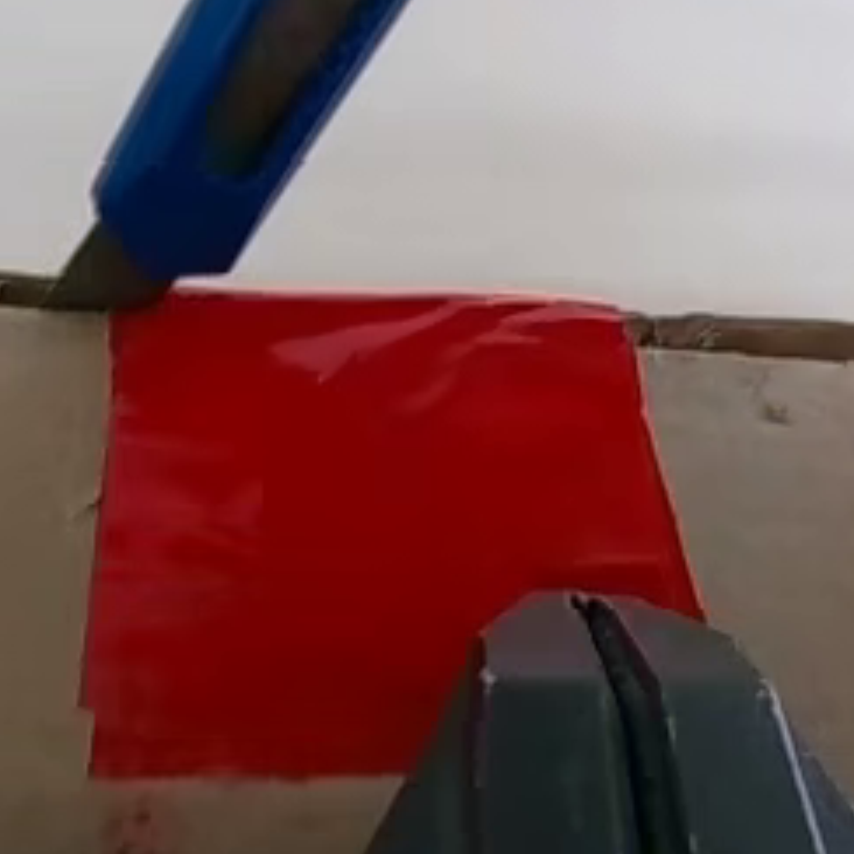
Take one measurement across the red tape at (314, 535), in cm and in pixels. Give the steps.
Actual size: about 4.6 cm
Edge pixels: (96, 535), (677, 535)
Size in pixels = 677 - 96 = 581 px
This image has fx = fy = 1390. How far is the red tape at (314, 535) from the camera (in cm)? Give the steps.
Distance = focal length * actual size / size in pixels = 1390 * 4.6 / 581 = 11.0 cm
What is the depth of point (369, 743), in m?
0.096
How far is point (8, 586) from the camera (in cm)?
10.1
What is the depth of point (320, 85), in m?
0.112
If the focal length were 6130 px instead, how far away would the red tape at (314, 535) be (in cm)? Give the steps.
Distance = focal length * actual size / size in pixels = 6130 * 4.6 / 581 = 48.5 cm
